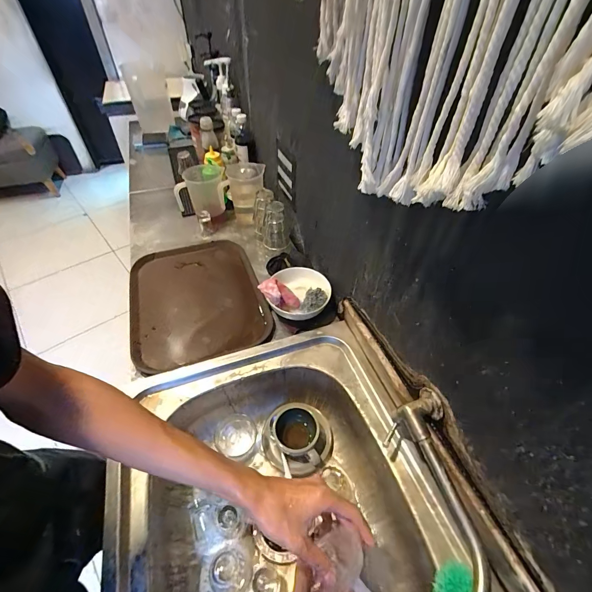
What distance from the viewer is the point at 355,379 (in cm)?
62.1

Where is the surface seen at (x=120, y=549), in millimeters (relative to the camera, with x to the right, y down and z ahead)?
(-243, 350, 431)

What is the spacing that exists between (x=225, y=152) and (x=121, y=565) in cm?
104.7

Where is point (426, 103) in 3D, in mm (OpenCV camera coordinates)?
(109, -160, 260)

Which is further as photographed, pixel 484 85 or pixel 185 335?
pixel 185 335

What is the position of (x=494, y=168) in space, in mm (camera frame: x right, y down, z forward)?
(135, -87, 212)

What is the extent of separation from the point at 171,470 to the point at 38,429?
0.460 feet

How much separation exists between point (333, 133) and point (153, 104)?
1.138 meters

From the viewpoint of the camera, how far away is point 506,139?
0.199 metres

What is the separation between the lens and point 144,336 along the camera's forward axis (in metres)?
0.695

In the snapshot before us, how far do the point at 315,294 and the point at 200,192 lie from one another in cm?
52.4

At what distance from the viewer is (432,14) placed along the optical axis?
232mm

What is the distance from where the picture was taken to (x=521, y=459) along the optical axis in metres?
0.337

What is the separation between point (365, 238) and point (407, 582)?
0.728 m

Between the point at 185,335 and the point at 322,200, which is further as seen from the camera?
the point at 322,200

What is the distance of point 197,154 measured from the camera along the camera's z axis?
48.70 inches

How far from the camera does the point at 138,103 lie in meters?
1.369

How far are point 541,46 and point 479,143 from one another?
2.29 inches

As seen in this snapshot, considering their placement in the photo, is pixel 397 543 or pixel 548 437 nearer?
pixel 548 437

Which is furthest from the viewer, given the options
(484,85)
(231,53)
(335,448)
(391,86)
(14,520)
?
(231,53)

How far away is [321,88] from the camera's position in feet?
1.523

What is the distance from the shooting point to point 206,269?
2.779ft

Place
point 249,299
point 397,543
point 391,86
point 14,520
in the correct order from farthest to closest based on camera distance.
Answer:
point 249,299
point 397,543
point 14,520
point 391,86
